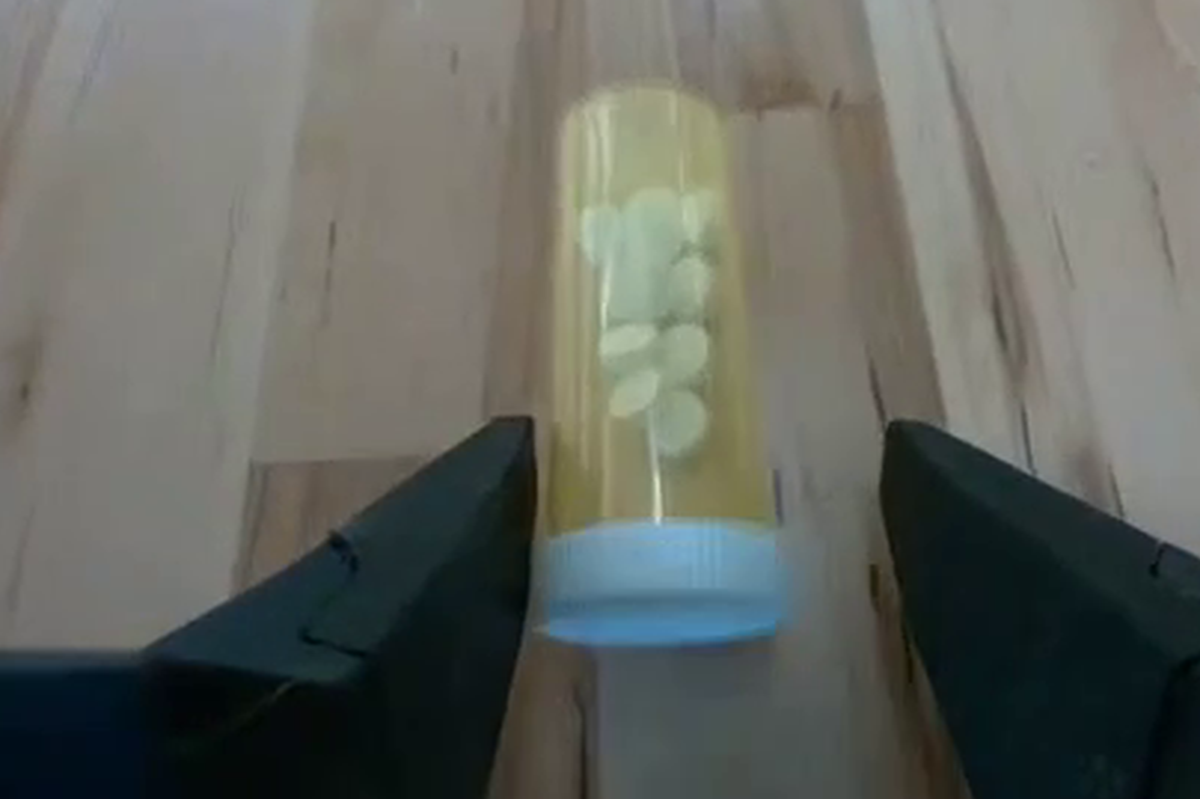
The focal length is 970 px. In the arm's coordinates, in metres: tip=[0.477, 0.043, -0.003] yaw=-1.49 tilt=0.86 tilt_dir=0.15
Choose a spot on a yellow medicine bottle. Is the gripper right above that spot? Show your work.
Yellow medicine bottle: pixel (654, 399)
Spot straight below the gripper: (728, 466)
Offset right in the image ≈ -0.008 m
Offset up in the image ≈ 0.003 m
Image right, in the arm's axes = (cos(yaw), sin(yaw)) = (cos(-1.49), sin(-1.49)) = (0.081, -0.997)
Image up, in the arm's axes = (-sin(yaw), cos(yaw)) = (0.997, 0.081)
Move = offset right × image right + offset up × image up = -0.008 × (0.081, -0.997) + 0.003 × (0.997, 0.081) = (0.002, 0.008) m
New position = tip + move = (0.477, 0.043) + (0.002, 0.008) = (0.479, 0.051) m
Distance to move = √(0.002² + 0.008²) = 0.008 m
Lined up (within 0.02 m)? 0.008 < 0.02, so yes
